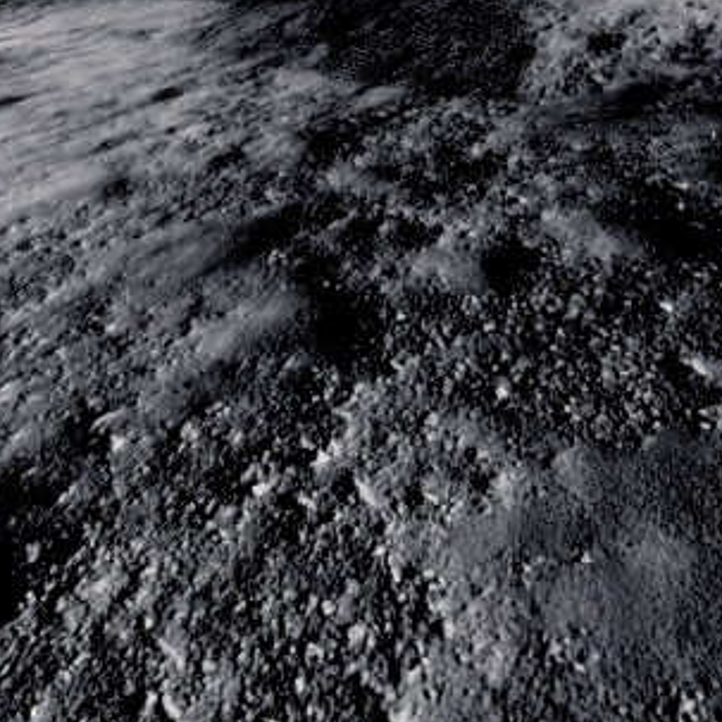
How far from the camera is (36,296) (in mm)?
5332

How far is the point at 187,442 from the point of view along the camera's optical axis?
3.56 m

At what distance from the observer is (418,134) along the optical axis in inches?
297

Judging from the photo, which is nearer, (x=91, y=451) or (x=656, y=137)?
(x=91, y=451)

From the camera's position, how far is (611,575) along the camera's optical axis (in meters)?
2.60

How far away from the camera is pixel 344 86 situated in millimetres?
10065

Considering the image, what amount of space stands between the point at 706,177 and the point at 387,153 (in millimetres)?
2845

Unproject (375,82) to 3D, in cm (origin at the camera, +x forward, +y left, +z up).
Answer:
(1002, -17, 372)

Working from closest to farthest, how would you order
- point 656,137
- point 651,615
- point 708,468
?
point 651,615
point 708,468
point 656,137

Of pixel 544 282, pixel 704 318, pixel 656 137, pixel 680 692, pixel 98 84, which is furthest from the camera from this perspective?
pixel 98 84

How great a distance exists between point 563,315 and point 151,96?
8734 millimetres

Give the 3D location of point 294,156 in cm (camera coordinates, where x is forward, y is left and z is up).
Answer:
(753, 68, 207)

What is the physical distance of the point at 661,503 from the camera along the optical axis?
2837 millimetres

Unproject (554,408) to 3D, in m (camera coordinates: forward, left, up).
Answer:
(3.42, -0.84, -0.20)

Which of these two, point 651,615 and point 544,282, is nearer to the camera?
point 651,615

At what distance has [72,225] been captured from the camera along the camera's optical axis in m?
6.62

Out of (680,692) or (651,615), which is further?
(651,615)

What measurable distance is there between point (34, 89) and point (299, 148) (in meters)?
6.94

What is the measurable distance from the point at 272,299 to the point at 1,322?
1903 millimetres

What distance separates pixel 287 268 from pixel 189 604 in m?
2.87

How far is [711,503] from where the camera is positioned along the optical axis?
2.80m

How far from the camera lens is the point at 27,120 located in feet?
33.8

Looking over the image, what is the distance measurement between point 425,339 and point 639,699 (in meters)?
2.19
